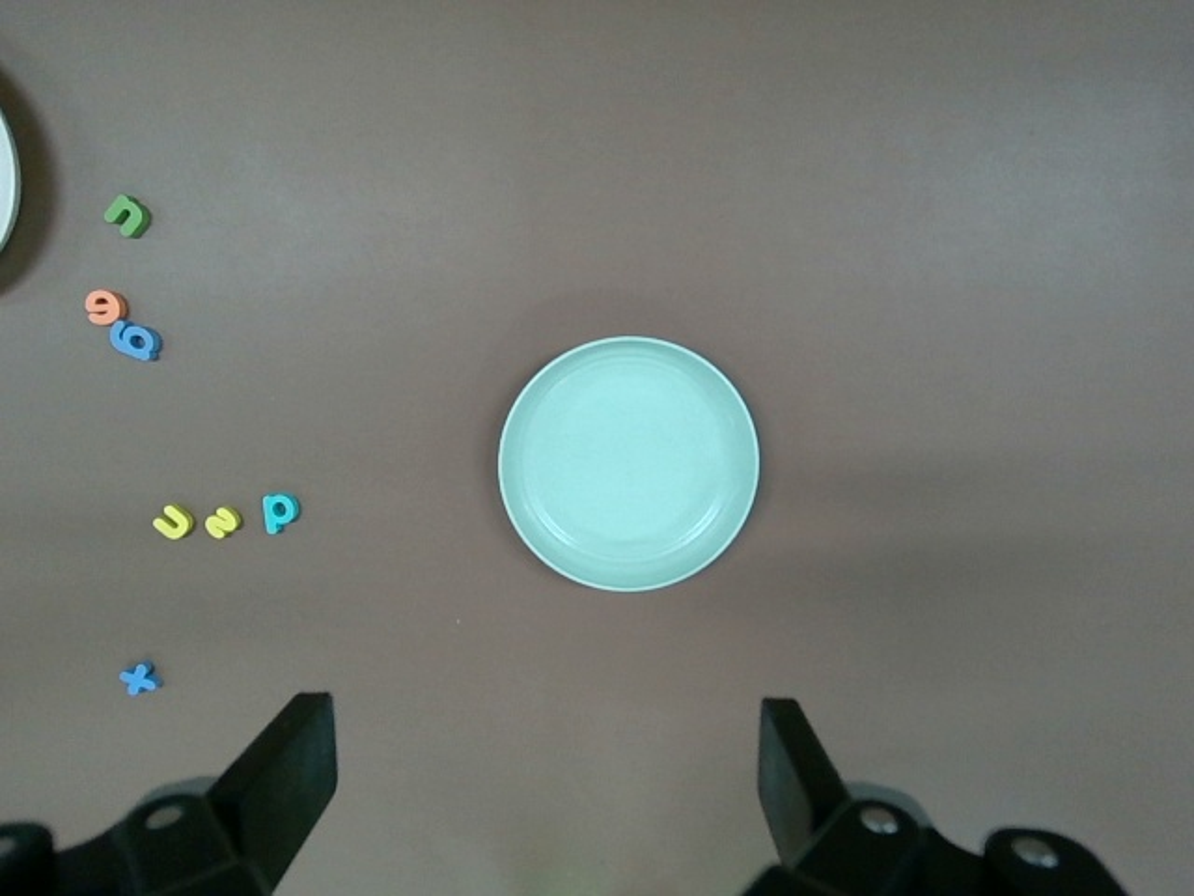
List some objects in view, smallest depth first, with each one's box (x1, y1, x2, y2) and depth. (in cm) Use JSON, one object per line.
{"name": "orange letter", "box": [84, 289, 127, 327], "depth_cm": 54.0}
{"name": "turquoise plate", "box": [498, 336, 759, 592], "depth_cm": 56.9}
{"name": "blue letter p", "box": [263, 493, 300, 536], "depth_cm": 57.7}
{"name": "blue plus sign", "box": [119, 663, 160, 696], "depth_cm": 59.7}

